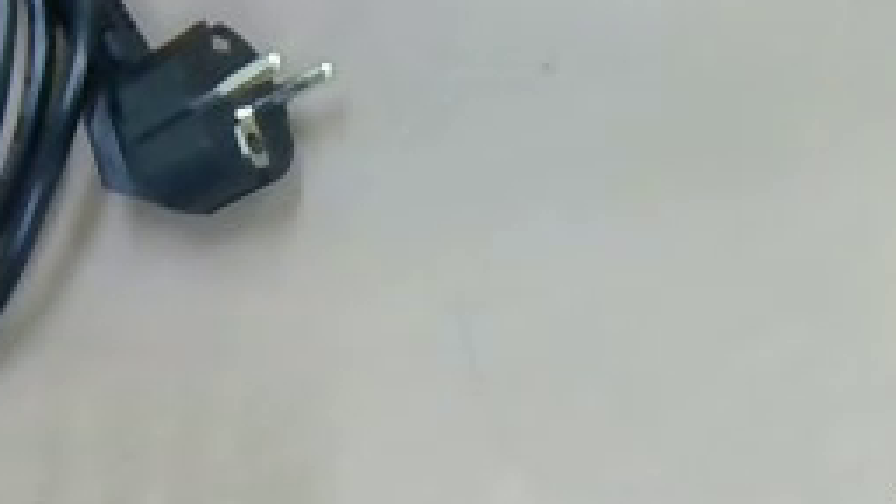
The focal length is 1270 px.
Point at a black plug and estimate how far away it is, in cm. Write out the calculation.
Location: (187, 120)
Endpoints: (107, 84), (293, 154)
Span in the image = √((293 - 107)² + (154 - 84)²) = 199 px
Physical span ≈ 4.3 cm
Distance = focal length · physical span / span in the image = 1270 · 4.3 / 199 = 27.4 cm
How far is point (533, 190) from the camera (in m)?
0.279
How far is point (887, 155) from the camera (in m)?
0.276
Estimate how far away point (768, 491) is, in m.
0.279
